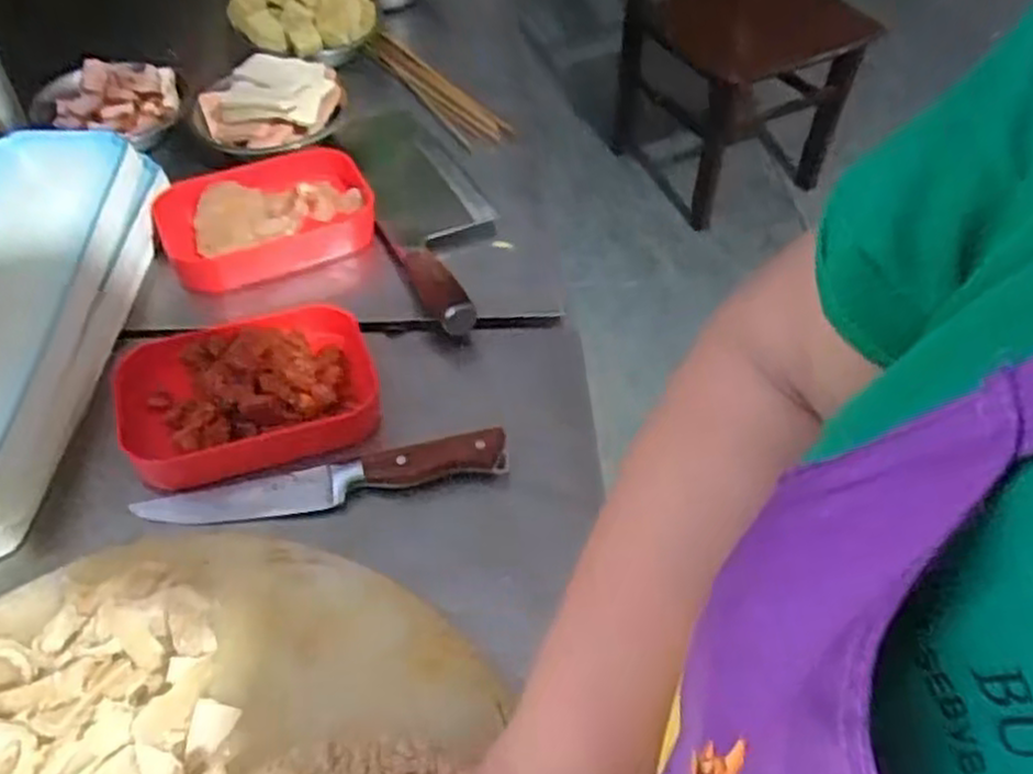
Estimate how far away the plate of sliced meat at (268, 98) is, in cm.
80.8
